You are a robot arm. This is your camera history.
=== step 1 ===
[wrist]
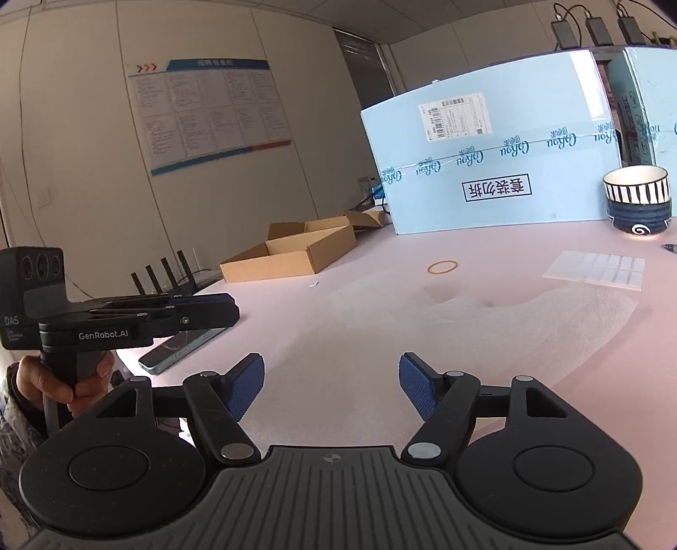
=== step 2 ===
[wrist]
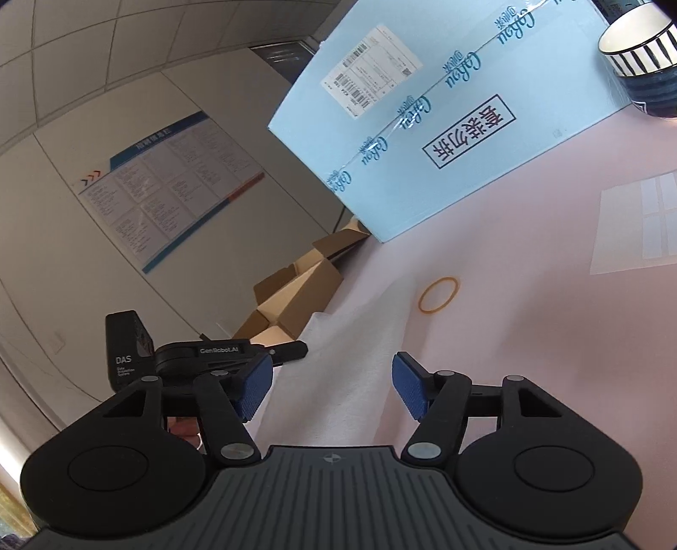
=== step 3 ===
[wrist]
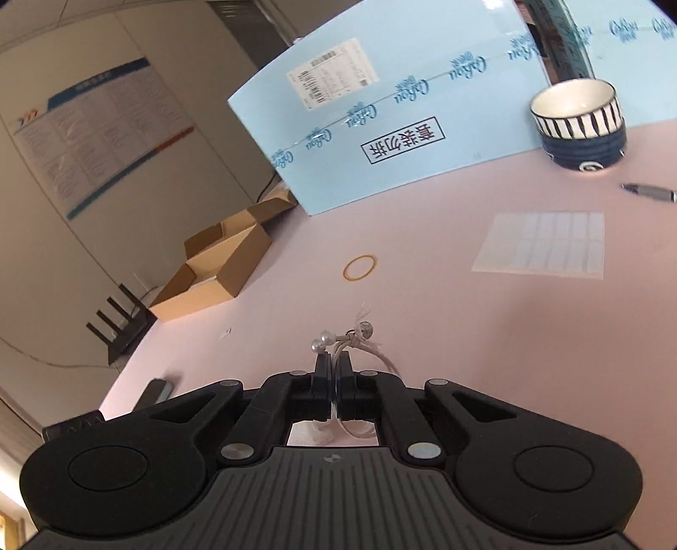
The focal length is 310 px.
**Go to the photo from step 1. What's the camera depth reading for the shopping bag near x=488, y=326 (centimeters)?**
Roughly 25.2 centimetres.

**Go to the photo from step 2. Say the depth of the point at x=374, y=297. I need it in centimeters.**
Roughly 37.6 centimetres.

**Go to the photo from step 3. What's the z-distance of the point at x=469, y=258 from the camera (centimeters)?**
Roughly 28.0 centimetres.

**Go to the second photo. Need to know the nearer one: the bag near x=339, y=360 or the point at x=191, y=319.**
The bag near x=339, y=360.

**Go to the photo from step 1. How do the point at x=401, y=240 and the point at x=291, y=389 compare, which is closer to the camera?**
The point at x=291, y=389.

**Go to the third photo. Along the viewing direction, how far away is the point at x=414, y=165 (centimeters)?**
Roughly 46.0 centimetres.

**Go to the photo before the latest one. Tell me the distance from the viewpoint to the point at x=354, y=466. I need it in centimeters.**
Roughly 5.0 centimetres.

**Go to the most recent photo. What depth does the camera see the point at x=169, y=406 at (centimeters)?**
Roughly 6.7 centimetres.

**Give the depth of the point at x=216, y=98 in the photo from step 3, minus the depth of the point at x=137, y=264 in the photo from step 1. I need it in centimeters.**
73.6 centimetres.

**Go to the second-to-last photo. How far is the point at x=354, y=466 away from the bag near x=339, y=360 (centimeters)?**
Roughly 26.7 centimetres.

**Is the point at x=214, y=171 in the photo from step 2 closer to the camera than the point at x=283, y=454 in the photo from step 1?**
No.

